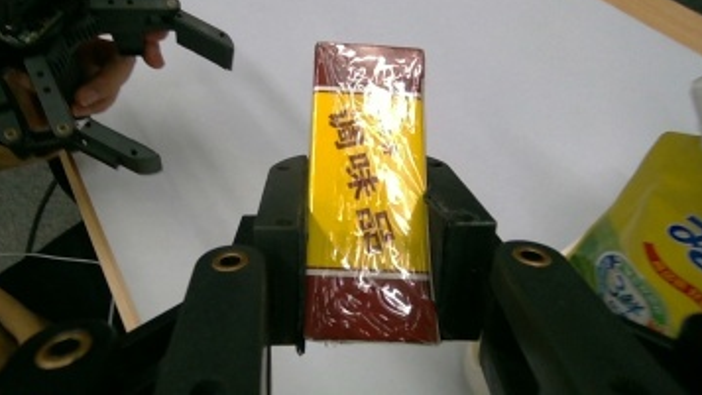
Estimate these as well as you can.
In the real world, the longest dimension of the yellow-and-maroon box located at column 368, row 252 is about 2.6 inches.
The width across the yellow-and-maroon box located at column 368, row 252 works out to 0.9 inches.
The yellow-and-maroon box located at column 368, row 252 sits 3.4 inches from the camera.
